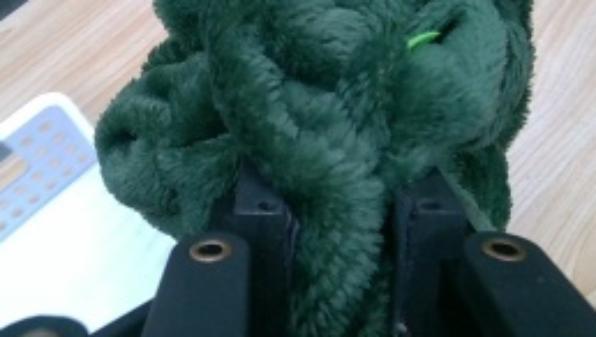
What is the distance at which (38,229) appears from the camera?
0.343 m

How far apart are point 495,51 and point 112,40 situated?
1.243 ft

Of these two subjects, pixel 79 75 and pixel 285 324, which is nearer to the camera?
pixel 285 324

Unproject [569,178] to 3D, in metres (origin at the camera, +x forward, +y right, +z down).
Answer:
(0.325, 0.172, 0.006)

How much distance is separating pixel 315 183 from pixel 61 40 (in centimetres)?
40.1

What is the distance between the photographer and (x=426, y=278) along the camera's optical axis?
8.1 centimetres

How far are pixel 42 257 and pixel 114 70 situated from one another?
0.152m

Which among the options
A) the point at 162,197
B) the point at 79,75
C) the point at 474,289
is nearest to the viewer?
the point at 474,289

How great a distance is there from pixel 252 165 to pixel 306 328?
0.095 ft

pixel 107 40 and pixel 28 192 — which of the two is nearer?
pixel 28 192

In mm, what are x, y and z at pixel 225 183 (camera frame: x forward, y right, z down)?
(97, -14, 3)

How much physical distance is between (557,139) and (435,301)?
0.297 meters

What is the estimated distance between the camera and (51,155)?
12.74 inches

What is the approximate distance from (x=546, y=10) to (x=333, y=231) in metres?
0.365

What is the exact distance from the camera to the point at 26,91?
39.3cm

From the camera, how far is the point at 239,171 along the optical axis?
0.291ft

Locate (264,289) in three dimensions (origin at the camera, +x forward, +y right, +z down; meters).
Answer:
(0.081, -0.005, 0.019)

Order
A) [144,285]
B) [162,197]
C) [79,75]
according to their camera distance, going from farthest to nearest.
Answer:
[79,75] → [144,285] → [162,197]

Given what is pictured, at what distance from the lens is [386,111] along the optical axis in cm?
8.5

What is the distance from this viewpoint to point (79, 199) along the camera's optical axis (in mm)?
349

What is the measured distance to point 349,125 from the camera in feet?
0.272

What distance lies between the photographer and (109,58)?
397 mm

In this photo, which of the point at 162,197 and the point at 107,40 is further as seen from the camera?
the point at 107,40
